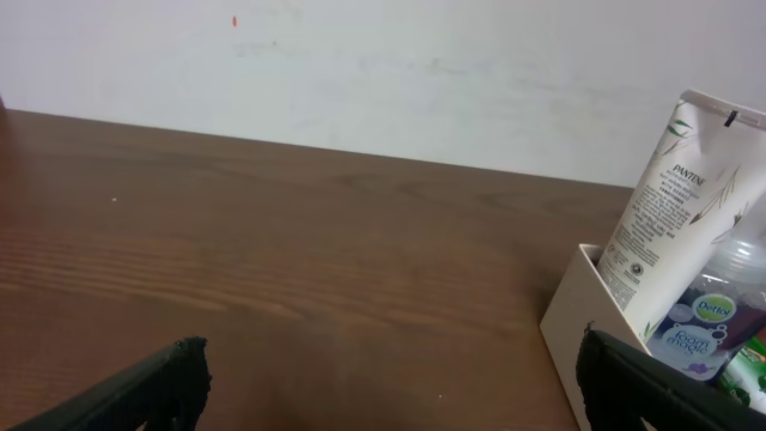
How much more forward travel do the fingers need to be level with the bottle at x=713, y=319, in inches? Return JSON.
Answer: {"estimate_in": 5.4}
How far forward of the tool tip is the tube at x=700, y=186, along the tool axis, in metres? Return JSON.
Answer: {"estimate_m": 0.133}
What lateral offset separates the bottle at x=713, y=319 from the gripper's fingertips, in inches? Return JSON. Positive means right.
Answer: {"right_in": 8.9}
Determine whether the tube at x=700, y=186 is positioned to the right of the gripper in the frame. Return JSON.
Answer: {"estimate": true}
